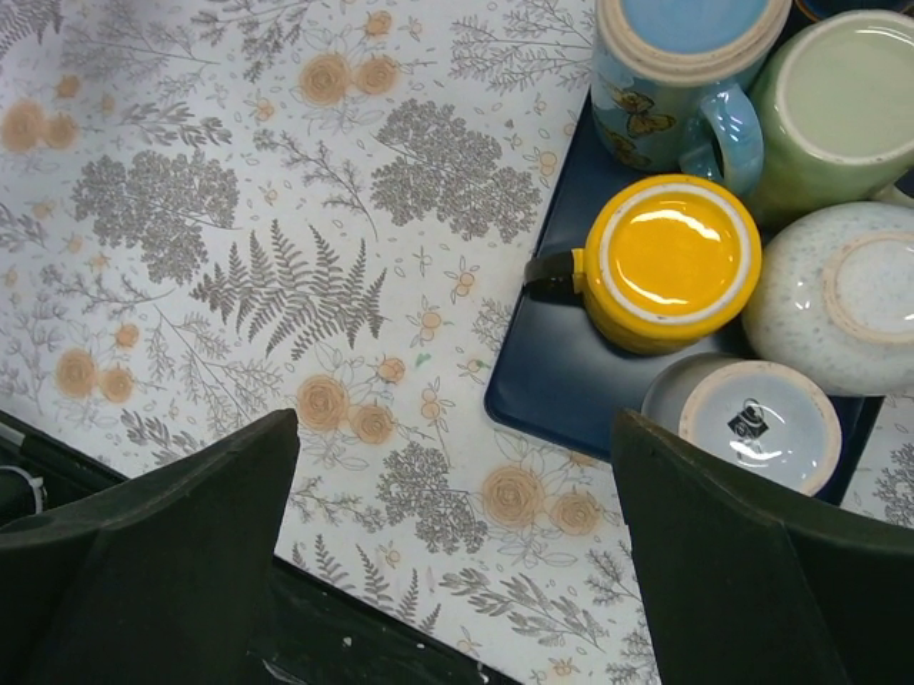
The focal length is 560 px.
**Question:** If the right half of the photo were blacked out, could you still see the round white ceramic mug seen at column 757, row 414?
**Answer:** no

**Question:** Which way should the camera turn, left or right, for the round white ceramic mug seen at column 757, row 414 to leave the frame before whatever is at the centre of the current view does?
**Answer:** left

